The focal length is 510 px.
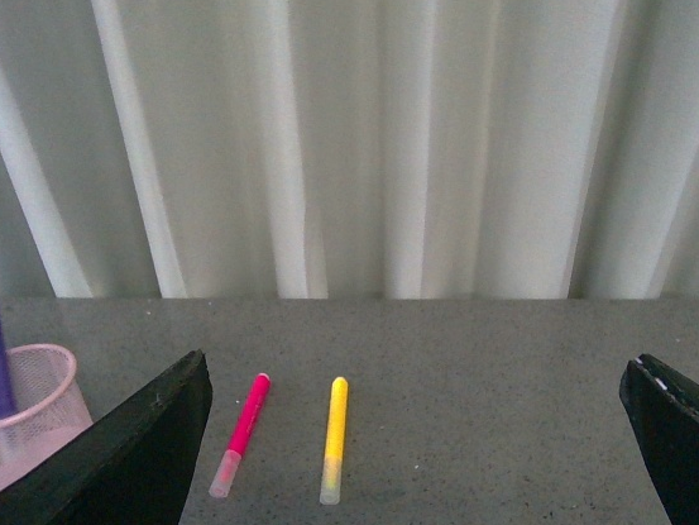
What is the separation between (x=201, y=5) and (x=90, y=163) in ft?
0.766

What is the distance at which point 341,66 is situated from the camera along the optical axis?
552 millimetres

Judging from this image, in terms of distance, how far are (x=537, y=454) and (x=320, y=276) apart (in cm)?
34.6

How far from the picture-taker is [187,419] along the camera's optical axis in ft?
0.297

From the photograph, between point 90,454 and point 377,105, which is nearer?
point 90,454

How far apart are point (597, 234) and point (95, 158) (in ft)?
2.079

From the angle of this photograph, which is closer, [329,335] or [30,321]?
[329,335]

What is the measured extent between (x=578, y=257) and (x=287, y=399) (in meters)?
0.427

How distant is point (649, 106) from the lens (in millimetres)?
539

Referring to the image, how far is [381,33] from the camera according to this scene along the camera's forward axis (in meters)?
0.535

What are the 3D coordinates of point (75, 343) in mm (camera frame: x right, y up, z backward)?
(-321, -95, -598)

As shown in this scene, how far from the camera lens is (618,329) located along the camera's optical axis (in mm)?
584

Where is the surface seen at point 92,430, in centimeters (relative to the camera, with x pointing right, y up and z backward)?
(-3.8, -2.5, -7.7)

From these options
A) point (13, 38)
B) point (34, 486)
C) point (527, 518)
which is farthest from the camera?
point (13, 38)

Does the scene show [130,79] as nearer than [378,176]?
Yes

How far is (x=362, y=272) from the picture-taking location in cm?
69.4

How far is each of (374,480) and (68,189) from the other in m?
0.477

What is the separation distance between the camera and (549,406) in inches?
18.87

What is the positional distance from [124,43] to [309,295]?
1.168 feet

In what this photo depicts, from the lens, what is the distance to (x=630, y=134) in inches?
22.21

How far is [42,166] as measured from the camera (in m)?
0.568

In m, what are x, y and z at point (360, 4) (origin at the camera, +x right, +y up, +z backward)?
(0.012, 0.271, -0.523)

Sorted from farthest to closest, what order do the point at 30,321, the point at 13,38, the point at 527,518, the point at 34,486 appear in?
the point at 30,321 > the point at 13,38 > the point at 527,518 > the point at 34,486
